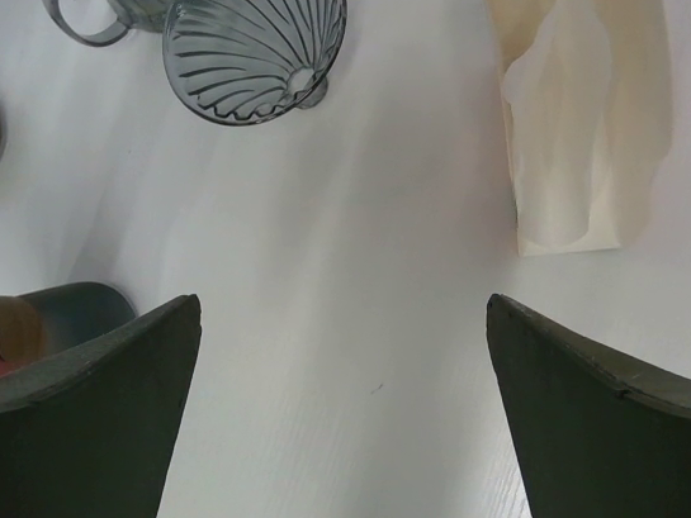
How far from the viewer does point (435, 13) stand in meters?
0.319

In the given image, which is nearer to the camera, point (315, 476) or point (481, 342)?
point (481, 342)

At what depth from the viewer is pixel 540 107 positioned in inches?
7.76

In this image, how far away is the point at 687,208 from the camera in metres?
0.271

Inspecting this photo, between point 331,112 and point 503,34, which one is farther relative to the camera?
point 331,112

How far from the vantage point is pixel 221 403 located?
34.2 centimetres

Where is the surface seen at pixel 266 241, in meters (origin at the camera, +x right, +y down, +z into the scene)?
(-0.054, -0.012, 0.341)

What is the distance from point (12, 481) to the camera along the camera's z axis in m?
0.067

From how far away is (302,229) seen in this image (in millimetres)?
334

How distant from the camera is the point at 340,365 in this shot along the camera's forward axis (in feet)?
1.051

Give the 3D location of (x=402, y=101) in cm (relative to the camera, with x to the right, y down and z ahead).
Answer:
(3.7, -10.2, 32.1)

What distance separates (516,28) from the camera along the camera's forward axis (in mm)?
189

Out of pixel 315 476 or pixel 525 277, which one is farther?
pixel 315 476

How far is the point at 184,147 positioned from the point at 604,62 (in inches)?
11.14

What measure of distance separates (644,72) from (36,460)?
0.216 meters

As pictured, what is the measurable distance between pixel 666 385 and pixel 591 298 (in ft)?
0.721

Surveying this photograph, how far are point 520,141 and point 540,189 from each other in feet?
0.100

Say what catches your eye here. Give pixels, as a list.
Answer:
- ribbed glass dripper (254, 29)
